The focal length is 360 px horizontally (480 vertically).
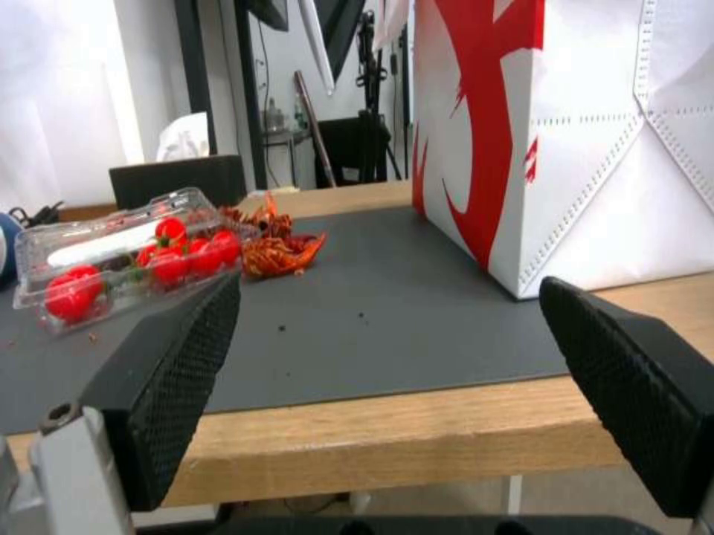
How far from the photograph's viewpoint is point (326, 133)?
2793mm

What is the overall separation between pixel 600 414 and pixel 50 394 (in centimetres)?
30.0

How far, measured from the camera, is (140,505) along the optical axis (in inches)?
2.86

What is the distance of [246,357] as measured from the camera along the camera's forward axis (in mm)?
250

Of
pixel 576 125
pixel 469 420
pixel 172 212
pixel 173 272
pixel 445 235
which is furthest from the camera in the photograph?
pixel 172 212

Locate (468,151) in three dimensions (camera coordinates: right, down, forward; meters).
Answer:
(0.097, -0.076, 0.316)

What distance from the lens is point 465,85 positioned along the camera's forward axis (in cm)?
30.6

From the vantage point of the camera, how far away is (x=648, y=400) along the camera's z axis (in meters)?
0.076

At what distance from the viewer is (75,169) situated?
2.512ft

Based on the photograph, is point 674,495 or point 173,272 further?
point 173,272

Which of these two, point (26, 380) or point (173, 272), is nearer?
point (26, 380)

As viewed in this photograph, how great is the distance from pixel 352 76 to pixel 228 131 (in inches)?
70.65

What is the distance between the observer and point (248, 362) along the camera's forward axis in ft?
0.796

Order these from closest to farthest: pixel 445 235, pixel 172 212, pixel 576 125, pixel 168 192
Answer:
pixel 576 125
pixel 445 235
pixel 172 212
pixel 168 192

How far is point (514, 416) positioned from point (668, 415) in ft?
0.371

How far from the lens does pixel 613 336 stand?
0.087m

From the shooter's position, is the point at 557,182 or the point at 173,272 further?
the point at 173,272

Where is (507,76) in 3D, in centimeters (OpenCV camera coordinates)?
(10.6, -10.2, 25.4)

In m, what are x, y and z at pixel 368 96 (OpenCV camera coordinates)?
(0.058, -0.725, 2.034)

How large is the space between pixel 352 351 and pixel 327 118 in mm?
2718

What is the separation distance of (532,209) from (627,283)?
9.9cm

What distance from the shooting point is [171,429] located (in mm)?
80

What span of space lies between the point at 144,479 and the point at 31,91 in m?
1.005
